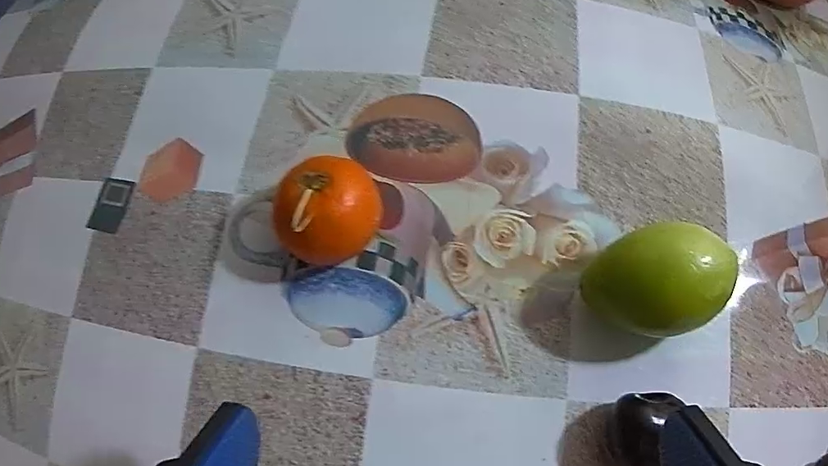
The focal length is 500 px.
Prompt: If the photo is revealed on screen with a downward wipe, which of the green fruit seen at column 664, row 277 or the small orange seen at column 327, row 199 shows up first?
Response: the small orange

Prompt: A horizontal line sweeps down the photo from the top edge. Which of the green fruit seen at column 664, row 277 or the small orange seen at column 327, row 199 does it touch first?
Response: the small orange

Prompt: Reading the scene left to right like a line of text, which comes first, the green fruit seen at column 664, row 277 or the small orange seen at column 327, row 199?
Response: the small orange

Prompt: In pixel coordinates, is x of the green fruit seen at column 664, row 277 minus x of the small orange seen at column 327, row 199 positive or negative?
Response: positive

